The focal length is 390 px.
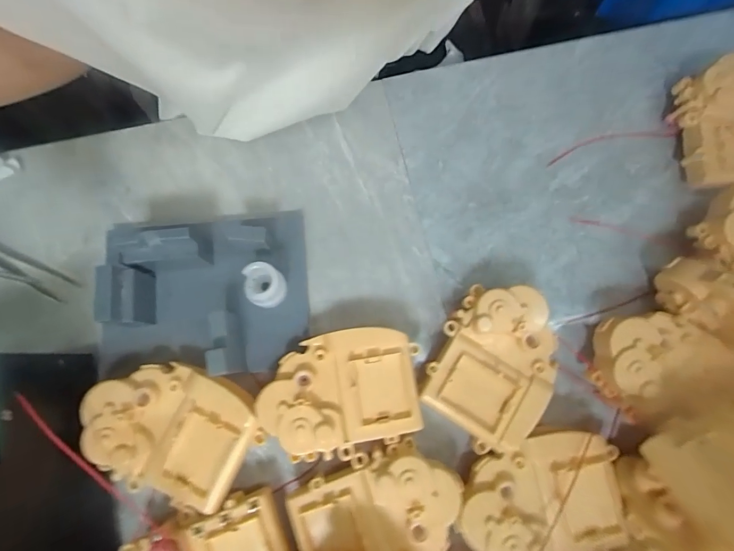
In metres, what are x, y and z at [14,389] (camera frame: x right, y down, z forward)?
(-0.180, 0.058, 0.198)

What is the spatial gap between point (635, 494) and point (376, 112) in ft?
1.016

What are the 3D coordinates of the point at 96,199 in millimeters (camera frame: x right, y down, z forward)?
(-203, -57, 291)

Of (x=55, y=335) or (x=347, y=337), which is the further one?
(x=55, y=335)

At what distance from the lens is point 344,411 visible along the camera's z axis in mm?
237

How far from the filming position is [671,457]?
0.666ft

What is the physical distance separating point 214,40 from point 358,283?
17.0cm

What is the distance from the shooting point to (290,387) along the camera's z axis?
23.5 cm

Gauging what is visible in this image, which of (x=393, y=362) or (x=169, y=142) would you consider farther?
(x=169, y=142)

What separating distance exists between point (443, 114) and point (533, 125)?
7.2 centimetres

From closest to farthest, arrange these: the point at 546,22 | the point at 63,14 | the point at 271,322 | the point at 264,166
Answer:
1. the point at 63,14
2. the point at 271,322
3. the point at 264,166
4. the point at 546,22

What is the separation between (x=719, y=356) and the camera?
9.74 inches

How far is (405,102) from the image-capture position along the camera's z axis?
312 mm

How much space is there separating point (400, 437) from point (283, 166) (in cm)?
21.1

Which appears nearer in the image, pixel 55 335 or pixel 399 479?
pixel 399 479

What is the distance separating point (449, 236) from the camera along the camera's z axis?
0.953 feet

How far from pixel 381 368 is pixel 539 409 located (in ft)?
0.329

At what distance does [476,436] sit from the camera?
0.242m

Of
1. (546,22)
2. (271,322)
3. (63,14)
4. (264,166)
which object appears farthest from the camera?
(546,22)

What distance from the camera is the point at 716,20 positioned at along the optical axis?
33.3 cm

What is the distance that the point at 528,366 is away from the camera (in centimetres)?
24.6

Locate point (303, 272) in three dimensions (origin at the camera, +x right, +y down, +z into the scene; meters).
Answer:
(-0.046, -0.003, 0.281)

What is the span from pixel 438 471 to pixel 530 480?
6.0cm
